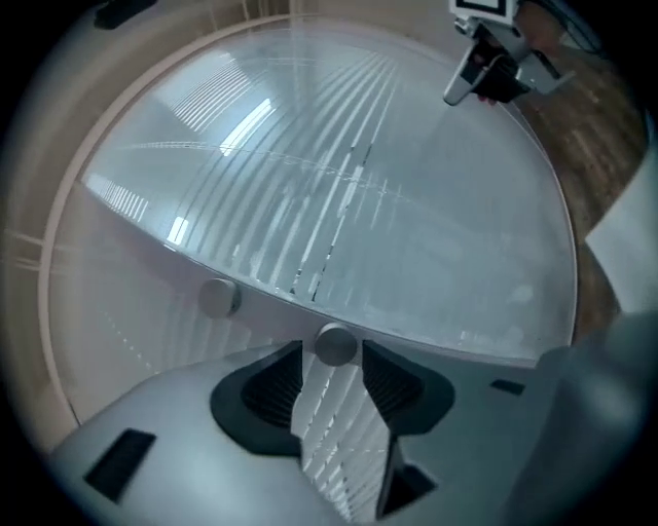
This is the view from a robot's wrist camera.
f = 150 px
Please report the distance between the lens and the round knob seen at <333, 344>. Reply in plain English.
The estimated depth of the round knob seen at <333, 344> from the camera is 108 millimeters.
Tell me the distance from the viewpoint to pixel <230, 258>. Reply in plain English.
Seen from the camera, pixel <230, 258> lies at a depth of 131 millimeters.
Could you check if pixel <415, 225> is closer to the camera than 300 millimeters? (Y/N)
Y
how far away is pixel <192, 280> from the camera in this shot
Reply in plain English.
The camera's distance to pixel <192, 280> comes out to 115 millimeters.
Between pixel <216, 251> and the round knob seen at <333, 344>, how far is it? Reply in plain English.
A straight line from the round knob seen at <333, 344> to pixel <216, 251> would be 137 millimeters long.
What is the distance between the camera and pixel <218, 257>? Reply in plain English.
In this image, the depth of pixel <218, 257> is roughly 131 millimeters.
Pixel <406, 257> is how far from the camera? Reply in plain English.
In camera coordinates, pixel <406, 257> has a depth of 148 millimeters.
